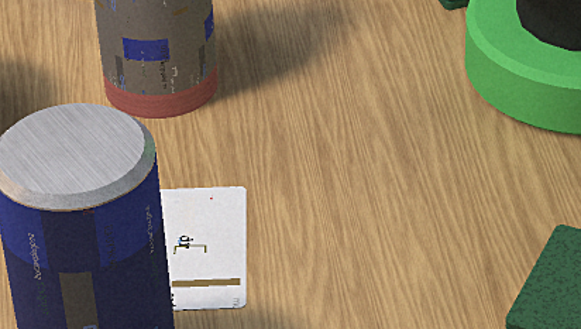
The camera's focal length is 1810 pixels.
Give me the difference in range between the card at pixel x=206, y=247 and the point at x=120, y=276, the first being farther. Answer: About 13.0 centimetres
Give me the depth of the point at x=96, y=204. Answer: About 69.1 centimetres
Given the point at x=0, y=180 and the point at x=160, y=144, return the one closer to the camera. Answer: The point at x=0, y=180
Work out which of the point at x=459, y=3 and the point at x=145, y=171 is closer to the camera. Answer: The point at x=145, y=171
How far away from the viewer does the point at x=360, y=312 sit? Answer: About 81.0 centimetres
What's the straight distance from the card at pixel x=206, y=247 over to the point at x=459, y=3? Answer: About 23.3 centimetres
